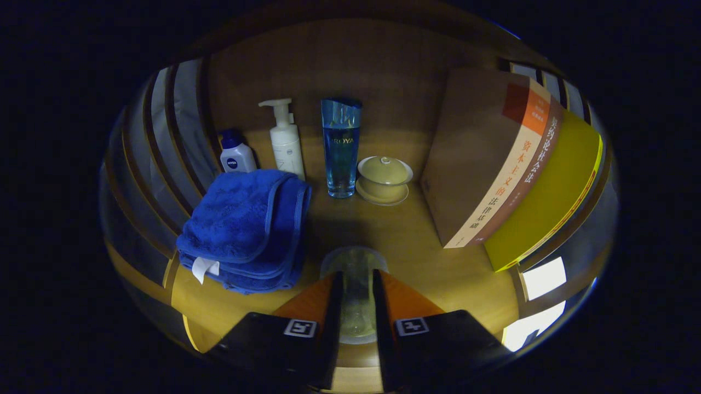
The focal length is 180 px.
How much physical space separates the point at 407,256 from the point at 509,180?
0.169m

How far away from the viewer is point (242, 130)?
25.2 centimetres

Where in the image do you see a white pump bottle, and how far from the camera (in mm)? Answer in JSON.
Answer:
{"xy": [286, 143], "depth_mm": 243}

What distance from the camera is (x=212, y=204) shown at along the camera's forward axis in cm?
17.9

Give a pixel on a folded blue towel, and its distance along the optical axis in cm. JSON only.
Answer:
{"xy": [246, 230], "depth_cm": 15.8}

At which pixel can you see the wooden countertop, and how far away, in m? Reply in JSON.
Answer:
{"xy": [416, 246], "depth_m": 0.239}

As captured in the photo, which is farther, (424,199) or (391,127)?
(424,199)

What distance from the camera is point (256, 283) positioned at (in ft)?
0.491

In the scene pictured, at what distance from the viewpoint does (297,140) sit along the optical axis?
0.835 feet

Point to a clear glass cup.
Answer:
(355, 284)

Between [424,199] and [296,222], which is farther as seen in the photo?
[424,199]

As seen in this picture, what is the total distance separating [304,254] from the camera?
8.37 inches

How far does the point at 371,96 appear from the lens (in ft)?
0.737

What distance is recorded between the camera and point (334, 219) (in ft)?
0.888

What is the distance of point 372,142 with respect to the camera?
0.940 feet

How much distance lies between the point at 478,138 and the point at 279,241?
0.254m

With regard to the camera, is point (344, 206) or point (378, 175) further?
point (344, 206)

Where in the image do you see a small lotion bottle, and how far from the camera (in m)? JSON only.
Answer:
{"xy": [237, 156], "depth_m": 0.247}

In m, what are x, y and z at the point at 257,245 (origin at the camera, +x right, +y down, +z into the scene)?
(-0.098, 0.048, 0.156)

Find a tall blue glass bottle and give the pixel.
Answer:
(341, 148)

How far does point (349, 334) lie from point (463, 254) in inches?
8.09

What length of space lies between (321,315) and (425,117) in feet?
1.042

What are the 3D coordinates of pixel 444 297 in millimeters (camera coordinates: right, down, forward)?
(114, 136, 178)
